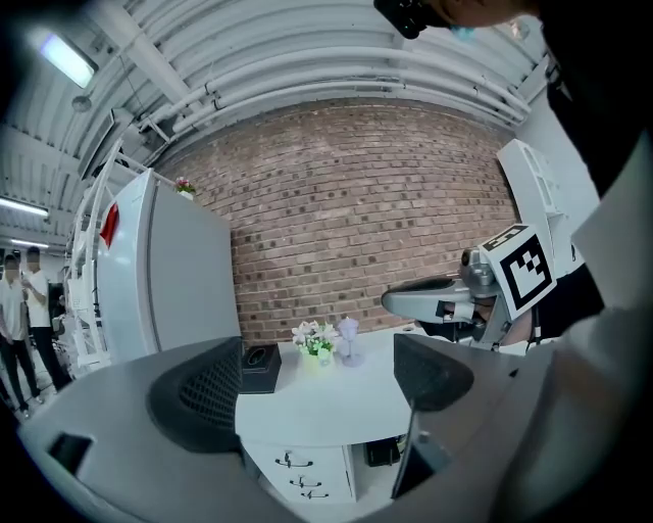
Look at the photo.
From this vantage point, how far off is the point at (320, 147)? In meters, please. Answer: 0.922 m.
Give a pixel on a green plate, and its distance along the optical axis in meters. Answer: Not visible.
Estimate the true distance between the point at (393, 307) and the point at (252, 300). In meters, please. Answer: 0.884 m.
